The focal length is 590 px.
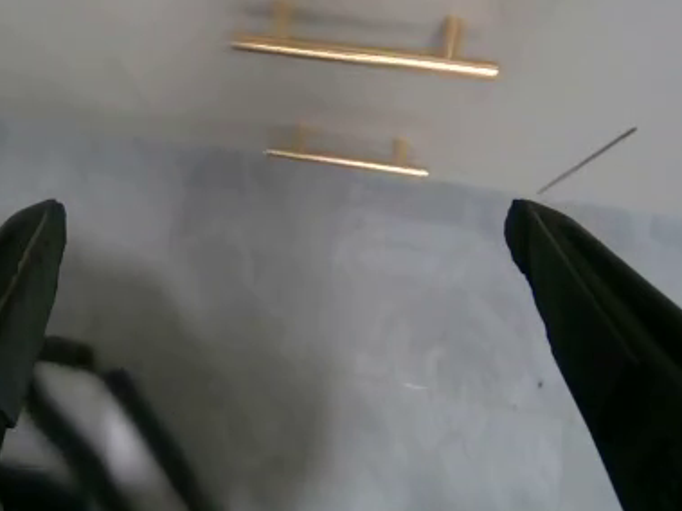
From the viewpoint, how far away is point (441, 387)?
748 mm

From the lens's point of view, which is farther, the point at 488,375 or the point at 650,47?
the point at 488,375

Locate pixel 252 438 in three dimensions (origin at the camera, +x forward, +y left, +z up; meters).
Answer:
(0.741, 0.113, -0.231)

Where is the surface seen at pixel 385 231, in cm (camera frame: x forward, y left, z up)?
(75.7, -5.3, 3.1)

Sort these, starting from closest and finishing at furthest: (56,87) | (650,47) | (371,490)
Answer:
(650,47) < (56,87) < (371,490)

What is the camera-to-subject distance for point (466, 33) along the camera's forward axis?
30.1 centimetres

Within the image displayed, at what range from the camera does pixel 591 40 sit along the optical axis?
296 mm

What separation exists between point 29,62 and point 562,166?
412 mm

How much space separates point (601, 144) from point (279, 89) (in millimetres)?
218

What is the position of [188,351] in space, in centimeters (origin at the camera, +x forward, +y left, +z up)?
(74.9, 20.0, -12.6)

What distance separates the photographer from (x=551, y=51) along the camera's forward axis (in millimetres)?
312

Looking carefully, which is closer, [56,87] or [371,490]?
[56,87]

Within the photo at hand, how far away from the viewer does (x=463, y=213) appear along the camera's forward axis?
29.88 inches

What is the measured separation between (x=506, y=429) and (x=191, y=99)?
21.42 inches

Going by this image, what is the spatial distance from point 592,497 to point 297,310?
1.317 feet

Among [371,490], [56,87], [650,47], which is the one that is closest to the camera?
[650,47]

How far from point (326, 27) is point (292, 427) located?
552mm

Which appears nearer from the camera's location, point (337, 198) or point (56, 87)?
point (56, 87)

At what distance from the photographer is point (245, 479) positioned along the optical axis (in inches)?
28.89

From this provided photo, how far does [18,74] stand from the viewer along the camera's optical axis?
439mm

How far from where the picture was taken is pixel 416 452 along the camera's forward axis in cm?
74.0

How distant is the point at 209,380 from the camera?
74.6 centimetres

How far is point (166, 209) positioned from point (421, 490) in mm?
471
